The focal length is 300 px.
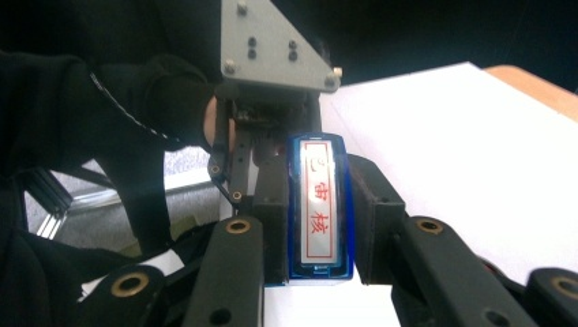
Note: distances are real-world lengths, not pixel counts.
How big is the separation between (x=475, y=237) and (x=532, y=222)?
6.4cm

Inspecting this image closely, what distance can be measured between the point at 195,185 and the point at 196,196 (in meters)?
0.07

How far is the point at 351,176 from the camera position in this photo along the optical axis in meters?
0.09

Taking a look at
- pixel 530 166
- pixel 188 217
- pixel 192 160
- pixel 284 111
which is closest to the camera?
pixel 284 111

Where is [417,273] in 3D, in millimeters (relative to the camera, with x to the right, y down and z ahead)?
(27, 23, 61)

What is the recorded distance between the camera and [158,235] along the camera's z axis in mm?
527

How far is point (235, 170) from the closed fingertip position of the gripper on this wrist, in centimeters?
8.7

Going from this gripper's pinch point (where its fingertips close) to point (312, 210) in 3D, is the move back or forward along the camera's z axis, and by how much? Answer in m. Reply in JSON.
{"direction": "back", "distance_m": 0.024}

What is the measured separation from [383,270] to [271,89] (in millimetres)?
118

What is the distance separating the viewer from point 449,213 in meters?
0.32

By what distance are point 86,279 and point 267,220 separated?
324mm

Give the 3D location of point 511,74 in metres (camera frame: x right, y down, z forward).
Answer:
(0.422, -0.168, 0.555)

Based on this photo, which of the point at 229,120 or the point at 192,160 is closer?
the point at 229,120

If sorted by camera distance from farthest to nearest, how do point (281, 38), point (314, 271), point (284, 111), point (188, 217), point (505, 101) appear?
point (188, 217)
point (505, 101)
point (284, 111)
point (281, 38)
point (314, 271)

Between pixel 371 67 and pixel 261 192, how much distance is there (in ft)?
2.88

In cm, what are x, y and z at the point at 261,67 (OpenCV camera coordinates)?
(-1.3, -4.7, 14.4)

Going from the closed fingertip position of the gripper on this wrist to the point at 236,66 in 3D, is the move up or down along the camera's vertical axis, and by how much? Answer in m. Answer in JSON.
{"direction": "up", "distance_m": 0.054}

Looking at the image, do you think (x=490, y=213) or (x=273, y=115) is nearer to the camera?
(x=273, y=115)

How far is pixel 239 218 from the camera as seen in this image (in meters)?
0.07

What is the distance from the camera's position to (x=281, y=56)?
14.4 cm

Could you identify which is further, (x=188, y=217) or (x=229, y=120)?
(x=188, y=217)

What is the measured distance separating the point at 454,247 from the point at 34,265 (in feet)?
1.22

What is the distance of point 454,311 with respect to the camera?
4.8 centimetres

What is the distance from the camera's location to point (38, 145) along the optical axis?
0.30 metres

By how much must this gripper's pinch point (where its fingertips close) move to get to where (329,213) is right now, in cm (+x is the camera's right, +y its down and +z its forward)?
(0.3, 0.8, -2.4)

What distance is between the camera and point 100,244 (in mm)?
1272

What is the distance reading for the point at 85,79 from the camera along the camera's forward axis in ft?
1.00
